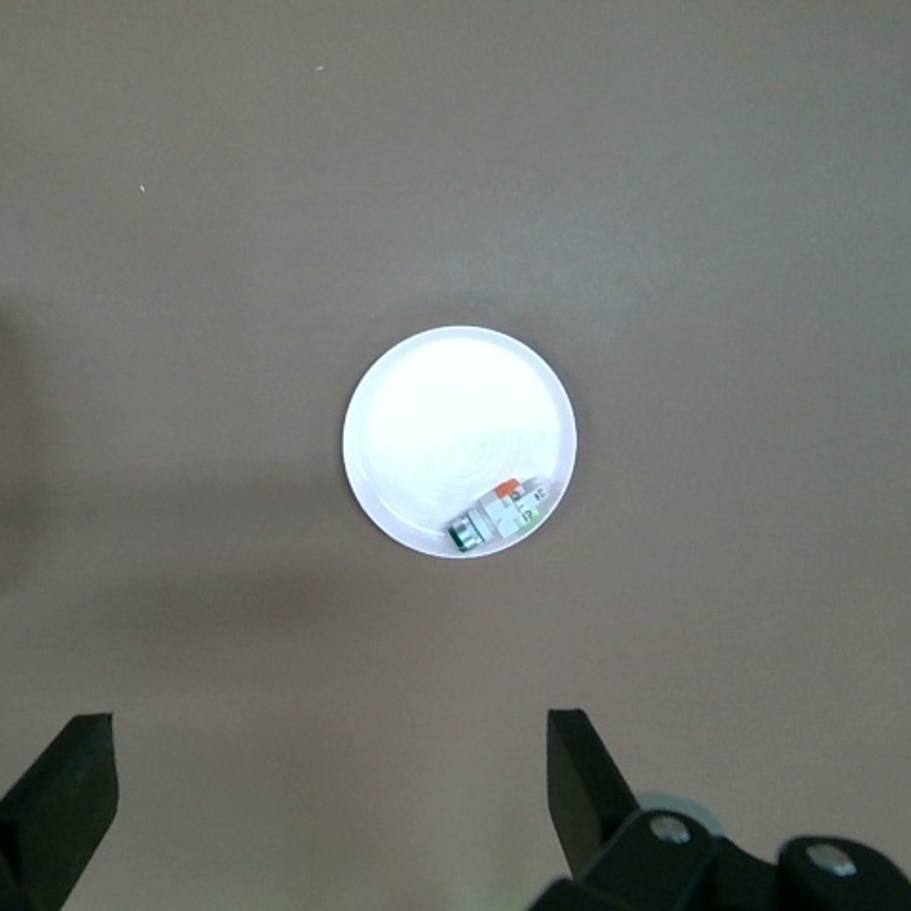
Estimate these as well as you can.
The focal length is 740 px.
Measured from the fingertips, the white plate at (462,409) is 17.5 inches away.
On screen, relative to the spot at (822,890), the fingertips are higher.
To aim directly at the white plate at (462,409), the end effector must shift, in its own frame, up.
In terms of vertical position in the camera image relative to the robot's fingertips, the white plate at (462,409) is further up.
